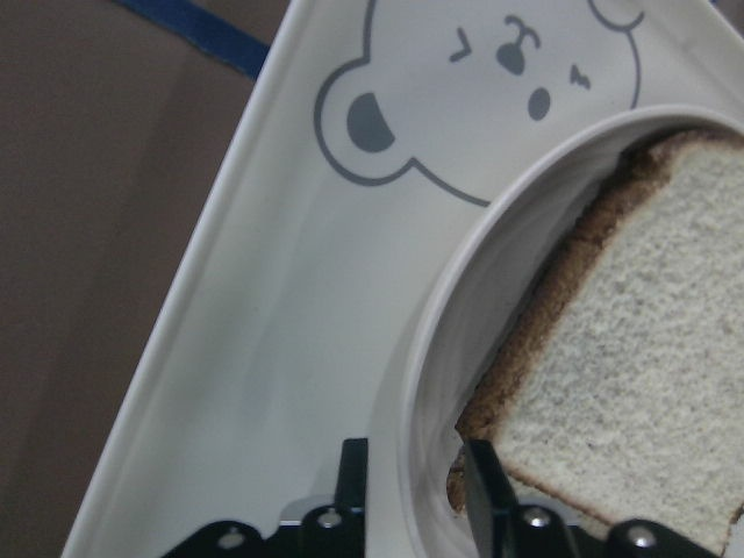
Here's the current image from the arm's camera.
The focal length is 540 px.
**Determine how far the end effector tips are from the bread at (608, 403).
Options: 0.031 m | 0.066 m**
0.066 m

